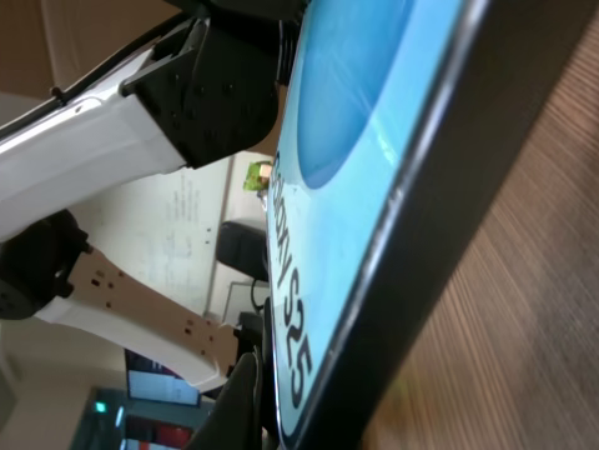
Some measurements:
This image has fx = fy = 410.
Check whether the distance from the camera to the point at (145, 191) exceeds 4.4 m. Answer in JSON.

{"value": false}

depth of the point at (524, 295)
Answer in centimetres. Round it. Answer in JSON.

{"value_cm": 24}

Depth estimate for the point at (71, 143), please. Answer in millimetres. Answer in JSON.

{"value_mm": 257}

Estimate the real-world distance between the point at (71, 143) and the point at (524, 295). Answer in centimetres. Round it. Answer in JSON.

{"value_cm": 30}

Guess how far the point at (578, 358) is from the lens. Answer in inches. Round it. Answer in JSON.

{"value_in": 8}

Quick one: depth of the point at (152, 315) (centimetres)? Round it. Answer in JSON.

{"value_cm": 39}

